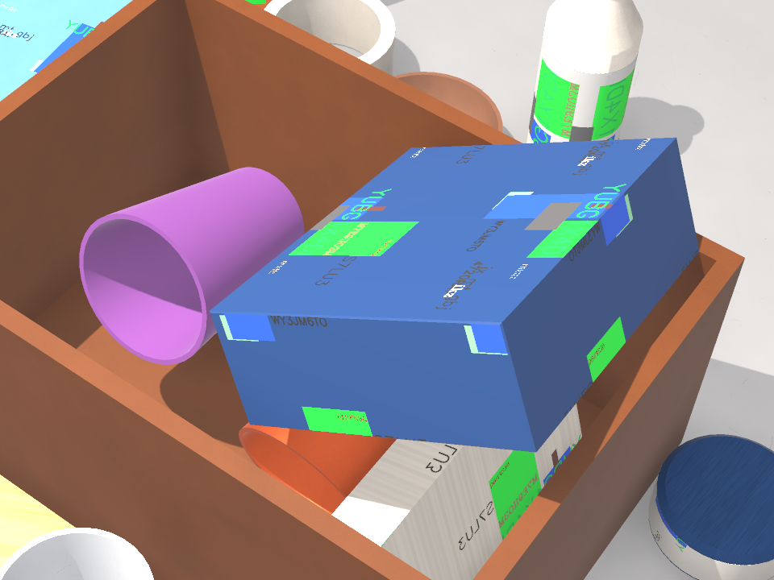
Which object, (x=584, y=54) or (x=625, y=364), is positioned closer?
(x=625, y=364)

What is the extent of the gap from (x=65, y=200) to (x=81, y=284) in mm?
75

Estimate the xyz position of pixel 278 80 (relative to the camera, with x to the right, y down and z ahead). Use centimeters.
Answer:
(-6.5, -12.5, 89.8)

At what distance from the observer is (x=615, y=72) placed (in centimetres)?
96.9

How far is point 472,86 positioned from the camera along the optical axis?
1.043 metres

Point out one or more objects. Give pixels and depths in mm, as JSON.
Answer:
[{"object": "box", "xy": [463, 292], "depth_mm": 652}]

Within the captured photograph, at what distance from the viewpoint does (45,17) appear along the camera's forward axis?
1097 mm

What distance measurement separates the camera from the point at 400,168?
81.6cm

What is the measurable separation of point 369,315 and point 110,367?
30.9 centimetres

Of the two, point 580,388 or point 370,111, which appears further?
point 370,111

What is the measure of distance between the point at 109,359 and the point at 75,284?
65mm

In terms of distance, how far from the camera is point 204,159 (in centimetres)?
100.3

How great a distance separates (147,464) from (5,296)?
8.70 inches

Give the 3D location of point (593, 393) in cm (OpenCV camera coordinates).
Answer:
(12.5, 6.2, 90.8)

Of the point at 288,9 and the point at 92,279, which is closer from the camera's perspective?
the point at 92,279

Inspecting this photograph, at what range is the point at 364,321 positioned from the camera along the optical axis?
2.157 ft

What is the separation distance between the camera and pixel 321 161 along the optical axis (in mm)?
924

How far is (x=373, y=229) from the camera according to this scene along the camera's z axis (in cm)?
74.7
